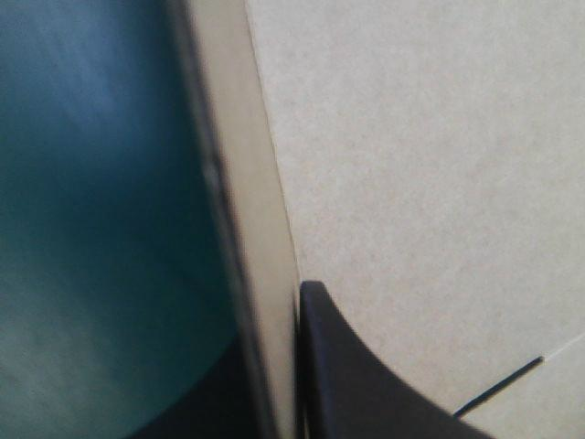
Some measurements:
<question>How far from the camera would you say the surface at (x=483, y=27) is? [cm] Leave out the unit.</question>
<answer>19.9</answer>
<question>How far from the camera would you say the surface at (x=357, y=251) is? [cm] Leave out the unit.</question>
<answer>19.4</answer>
<question>How far from the camera would you say the surface at (x=252, y=411) is? [cm] Leave out the unit.</question>
<answer>6.5</answer>
<question>How far from the camera would you say the surface at (x=537, y=308) is? [cm] Leave out the unit.</question>
<answer>22.3</answer>
<question>How far from the camera would you say the surface at (x=389, y=124) is? [cm] Leave out the unit.</question>
<answer>19.2</answer>
<question>How far from the camera would you say the surface at (x=444, y=286) is? [cm] Leave out the unit.</question>
<answer>20.7</answer>
<question>How far away from the viewer does the surface at (x=446, y=94) sit? [cm] Leave out the unit.</question>
<answer>19.7</answer>
